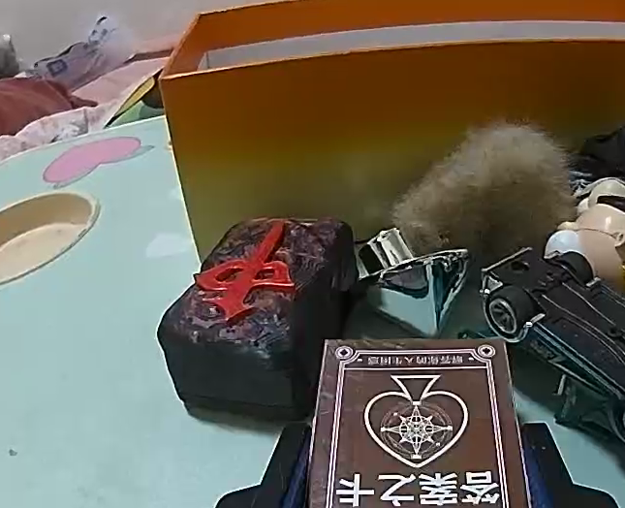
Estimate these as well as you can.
Query: Estimate the real-world distance between pixel 102,431 and pixel 171,413. Tell me briefly.
Result: ~2.0 centimetres
Query: From where the camera stands, is pixel 484,491 or pixel 422,188 closer? Tell me briefly.
Result: Pixel 484,491 is nearer the lens.
Query: How far off is pixel 171,413 from whoever took this picture? Tell me briefly.
Result: Pixel 171,413 sits about 15.1 centimetres away.
Query: What's the camera depth reading for pixel 291,250? Tell me briefly.
Result: Its depth is about 16.2 centimetres.
Query: What distance separates pixel 181,139 from pixel 7,256? Tell me briefly.
Result: My estimate is 12.5 centimetres.
Query: What depth would a depth sensor at the camera report for pixel 181,139? Tell me briefly.
Result: The depth is 18.1 centimetres.
Query: Tell me by how much pixel 7,256 is farther from the camera than pixel 102,431. Tell me briefly.
Result: By about 10.1 centimetres.
